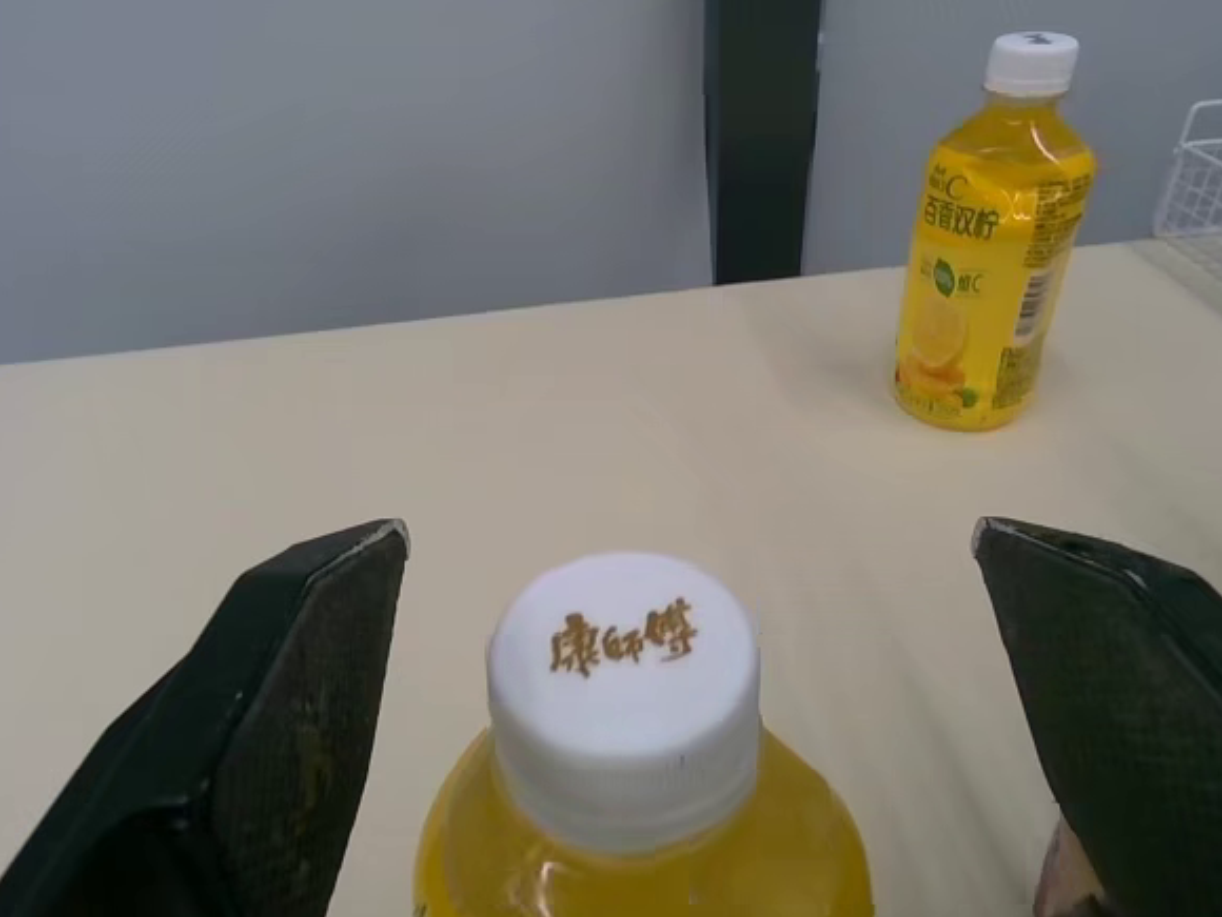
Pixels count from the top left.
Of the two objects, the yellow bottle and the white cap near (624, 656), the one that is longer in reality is the yellow bottle.
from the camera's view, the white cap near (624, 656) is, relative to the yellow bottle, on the left.
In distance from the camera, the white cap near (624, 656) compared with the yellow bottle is closer.
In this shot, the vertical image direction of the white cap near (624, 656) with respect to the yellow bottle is down.
